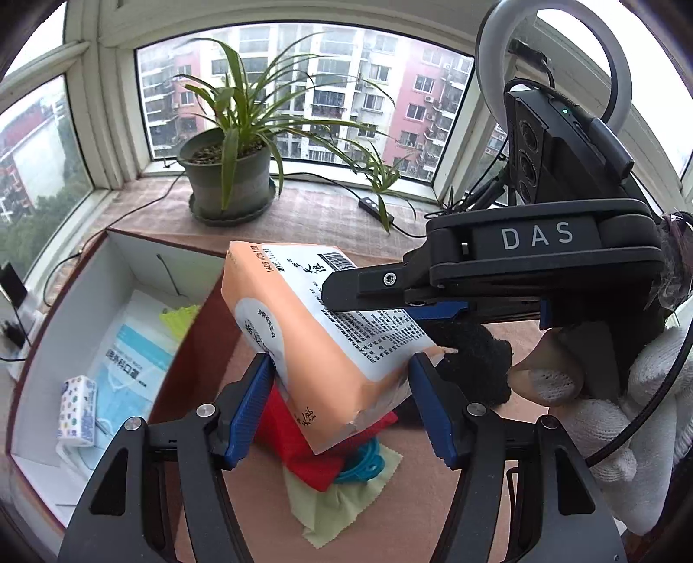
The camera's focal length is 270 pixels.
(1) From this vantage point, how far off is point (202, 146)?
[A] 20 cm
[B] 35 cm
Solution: B
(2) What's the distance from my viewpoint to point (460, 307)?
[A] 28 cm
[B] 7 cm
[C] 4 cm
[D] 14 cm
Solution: D
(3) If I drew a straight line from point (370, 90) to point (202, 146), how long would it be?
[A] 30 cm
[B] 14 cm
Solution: A
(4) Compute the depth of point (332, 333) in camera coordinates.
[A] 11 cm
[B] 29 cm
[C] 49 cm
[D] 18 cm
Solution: A
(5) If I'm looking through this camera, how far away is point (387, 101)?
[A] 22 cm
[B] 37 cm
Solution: B
